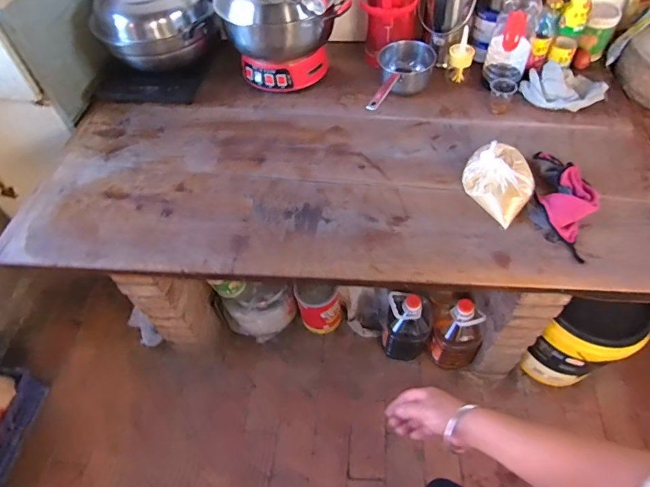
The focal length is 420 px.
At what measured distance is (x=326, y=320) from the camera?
60.64 inches

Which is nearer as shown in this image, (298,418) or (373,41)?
(373,41)

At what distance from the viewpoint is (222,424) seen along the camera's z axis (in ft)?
4.77

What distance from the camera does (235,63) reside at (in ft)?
4.42

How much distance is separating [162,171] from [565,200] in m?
0.97

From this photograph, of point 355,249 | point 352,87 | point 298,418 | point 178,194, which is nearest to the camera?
point 355,249

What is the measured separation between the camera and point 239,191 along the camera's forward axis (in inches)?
41.21

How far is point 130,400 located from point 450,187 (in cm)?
132.2

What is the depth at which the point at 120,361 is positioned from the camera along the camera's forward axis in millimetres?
1608

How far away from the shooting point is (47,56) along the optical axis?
1.14 m

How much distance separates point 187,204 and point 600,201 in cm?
97.7

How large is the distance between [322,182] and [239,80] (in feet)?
1.67

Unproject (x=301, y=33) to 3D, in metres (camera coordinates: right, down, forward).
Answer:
(-0.064, -0.595, 1.200)

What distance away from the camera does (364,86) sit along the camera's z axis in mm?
1301

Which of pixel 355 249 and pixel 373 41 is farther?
pixel 373 41

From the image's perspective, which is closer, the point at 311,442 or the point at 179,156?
the point at 179,156

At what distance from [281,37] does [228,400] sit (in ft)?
3.90

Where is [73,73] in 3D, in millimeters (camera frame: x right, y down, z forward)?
(-701, -477, 1212)

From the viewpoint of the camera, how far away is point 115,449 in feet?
4.75

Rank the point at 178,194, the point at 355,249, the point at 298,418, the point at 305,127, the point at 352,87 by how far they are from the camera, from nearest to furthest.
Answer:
1. the point at 355,249
2. the point at 178,194
3. the point at 305,127
4. the point at 352,87
5. the point at 298,418

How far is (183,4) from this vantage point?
49.05 inches

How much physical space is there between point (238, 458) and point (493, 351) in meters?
0.90

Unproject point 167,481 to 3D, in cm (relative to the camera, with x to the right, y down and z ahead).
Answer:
(-49.9, 76.1, 137.1)
